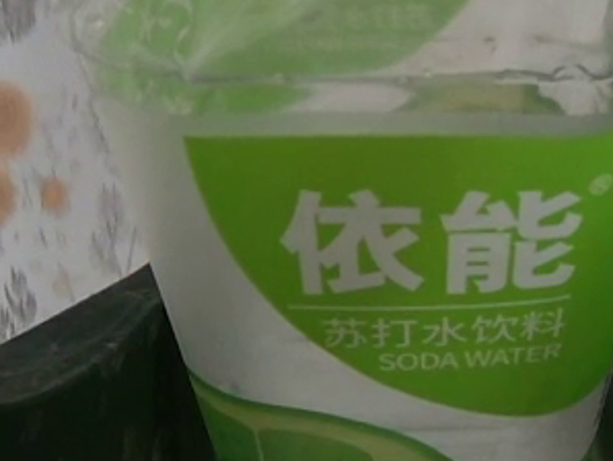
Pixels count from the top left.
Checking the spot at pixel column 239, row 29 against the spot at pixel column 167, row 320, the farther from the camera turns out to be the spot at pixel column 167, row 320.
The spot at pixel column 272, row 17 appears at a camera distance of 63 millimeters.
The Euclidean distance from the spot at pixel column 169, row 149 to the spot at pixel column 239, row 29 measures 12 millimeters.
The z-distance from the camera to the spot at pixel column 169, row 149 is 68 millimeters.
The camera is separated from the spot at pixel column 179, row 19 by 66 millimeters.
